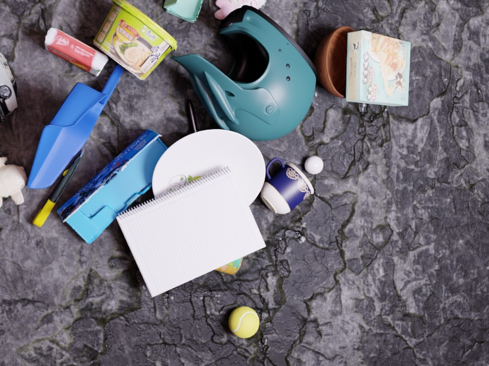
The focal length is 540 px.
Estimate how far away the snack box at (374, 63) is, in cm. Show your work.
Opposite edges: (378, 34), (379, 105)
True span across the view: about 15.3 cm
Span in the image = sqrt((379 - 378)^2 + (105 - 34)^2) = 71 px
Depth = focal length * true span / span in the image = 540 * 15.3 / 71 = 116.4 cm
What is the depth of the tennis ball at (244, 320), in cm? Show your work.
Opposite edges: (244, 306), (244, 338)
True span across the view: about 6.9 cm
Span in the image = 338 - 306 = 32 px
Depth = focal length * true span / span in the image = 540 * 6.9 / 32 = 116.4 cm
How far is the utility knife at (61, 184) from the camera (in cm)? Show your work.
Opposite edges: (83, 150), (35, 225)
True span across the view: about 17.2 cm
Span in the image = sqrt((83 - 35)^2 + (225 - 150)^2) = 89 px
Depth = focal length * true span / span in the image = 540 * 17.2 / 89 = 104.4 cm
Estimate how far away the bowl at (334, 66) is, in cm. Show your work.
Opposite edges: (342, 26), (334, 95)
True span across the view: about 14.9 cm
Span in the image = sqrt((342 - 334)^2 + (95 - 26)^2) = 69 px
Depth = focal length * true span / span in the image = 540 * 14.9 / 69 = 116.6 cm
